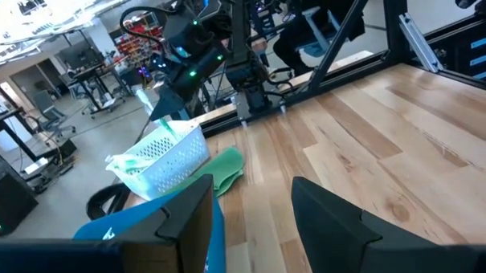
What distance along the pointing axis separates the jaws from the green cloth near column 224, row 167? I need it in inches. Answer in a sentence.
Depth-wise, along the approach, the green cloth near column 224, row 167 lies in front of the fingers by 15.4in.
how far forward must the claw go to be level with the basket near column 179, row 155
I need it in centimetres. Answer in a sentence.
Counting only the direction the gripper points, the basket near column 179, row 155 is ahead of the jaw tips by 40.8cm.
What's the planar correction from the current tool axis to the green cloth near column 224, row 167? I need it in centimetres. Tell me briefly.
Shift 2.4cm left and 16.7cm down.
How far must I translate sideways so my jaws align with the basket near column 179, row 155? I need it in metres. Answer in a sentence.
To line the gripper up with the basket near column 179, row 155, it needs to move 0.118m left.
